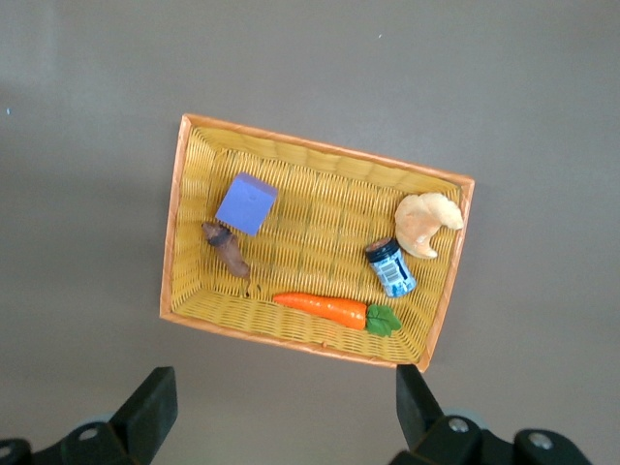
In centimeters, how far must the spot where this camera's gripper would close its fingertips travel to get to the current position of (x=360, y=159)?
36.1

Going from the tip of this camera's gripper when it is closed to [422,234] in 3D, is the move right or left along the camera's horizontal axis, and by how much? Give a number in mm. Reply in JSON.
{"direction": "right", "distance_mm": 161}

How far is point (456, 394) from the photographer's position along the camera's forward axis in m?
0.609

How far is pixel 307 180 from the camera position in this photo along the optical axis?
54.8cm

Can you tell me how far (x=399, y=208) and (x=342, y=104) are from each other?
170 millimetres

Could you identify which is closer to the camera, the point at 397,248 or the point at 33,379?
the point at 397,248

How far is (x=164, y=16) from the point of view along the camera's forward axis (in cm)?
51.5

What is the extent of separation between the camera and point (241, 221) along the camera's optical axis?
0.496m

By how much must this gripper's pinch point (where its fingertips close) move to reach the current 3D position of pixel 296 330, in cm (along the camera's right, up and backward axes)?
(-1.2, -8.1, -38.1)

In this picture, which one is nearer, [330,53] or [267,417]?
[330,53]

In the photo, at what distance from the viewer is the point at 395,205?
1.807ft

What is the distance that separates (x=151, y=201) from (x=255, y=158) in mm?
170

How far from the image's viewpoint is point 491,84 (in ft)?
1.733

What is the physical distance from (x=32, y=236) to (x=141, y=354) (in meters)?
0.245

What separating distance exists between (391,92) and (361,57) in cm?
6.4

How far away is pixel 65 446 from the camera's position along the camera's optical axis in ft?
0.322

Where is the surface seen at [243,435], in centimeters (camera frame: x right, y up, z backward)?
(-11.4, -33.6, -62.0)

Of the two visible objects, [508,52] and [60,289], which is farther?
[60,289]

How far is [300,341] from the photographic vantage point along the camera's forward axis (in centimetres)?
53.3

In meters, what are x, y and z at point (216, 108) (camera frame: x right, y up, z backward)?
(-0.137, 0.179, -0.535)

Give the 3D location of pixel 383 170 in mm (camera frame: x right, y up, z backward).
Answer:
(94, 84, -499)

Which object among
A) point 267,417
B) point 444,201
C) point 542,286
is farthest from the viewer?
point 267,417

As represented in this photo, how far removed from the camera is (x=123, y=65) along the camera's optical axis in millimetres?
525

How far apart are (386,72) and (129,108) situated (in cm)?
37.0

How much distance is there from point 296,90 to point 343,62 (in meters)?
0.076

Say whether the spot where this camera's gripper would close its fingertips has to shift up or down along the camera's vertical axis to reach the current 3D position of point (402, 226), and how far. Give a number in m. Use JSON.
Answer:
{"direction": "up", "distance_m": 0.071}

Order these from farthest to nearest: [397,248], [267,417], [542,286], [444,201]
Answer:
[267,417] > [542,286] > [397,248] > [444,201]
